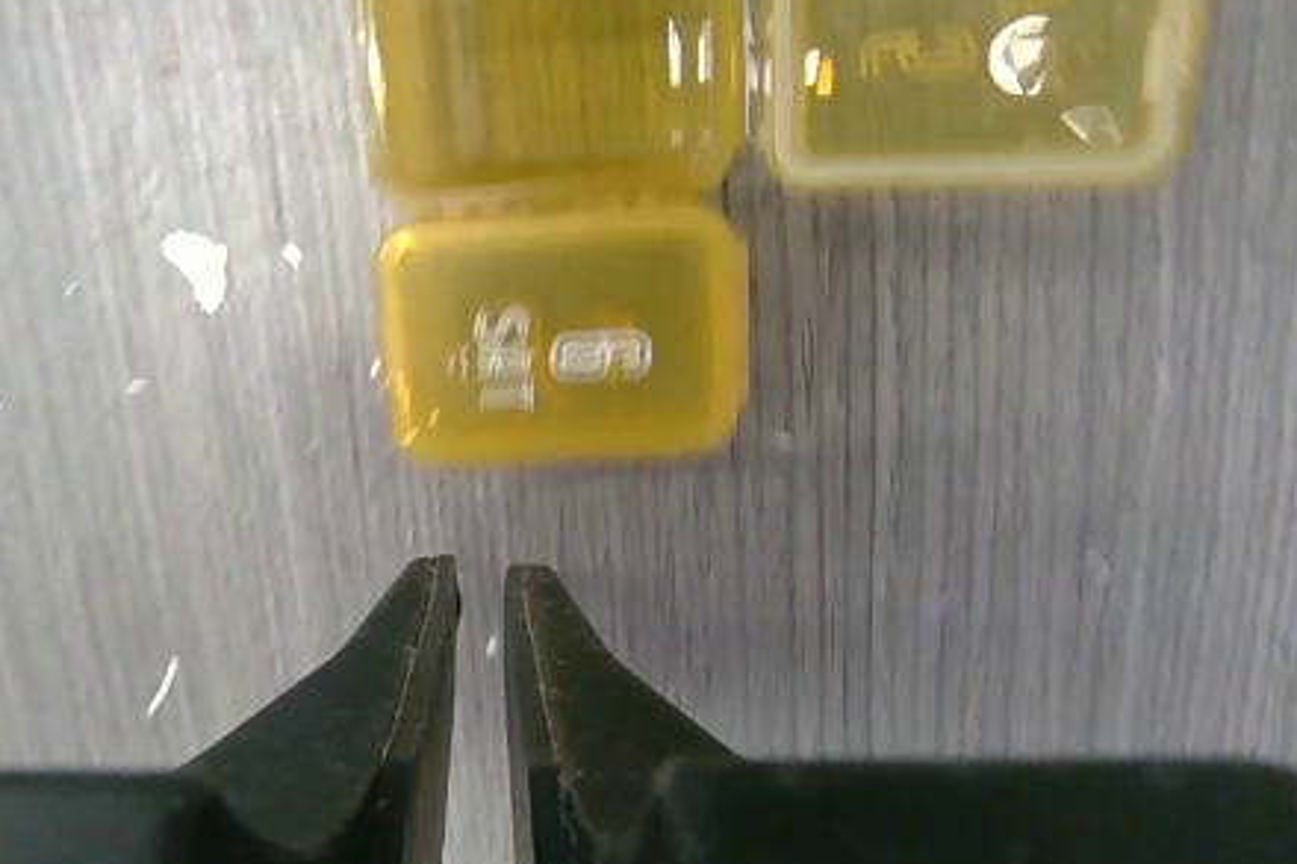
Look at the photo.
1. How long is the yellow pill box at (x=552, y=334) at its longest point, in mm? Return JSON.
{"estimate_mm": 41}
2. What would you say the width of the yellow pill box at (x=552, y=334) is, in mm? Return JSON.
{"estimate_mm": 28}
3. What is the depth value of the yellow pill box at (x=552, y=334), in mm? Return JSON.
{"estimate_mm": 130}
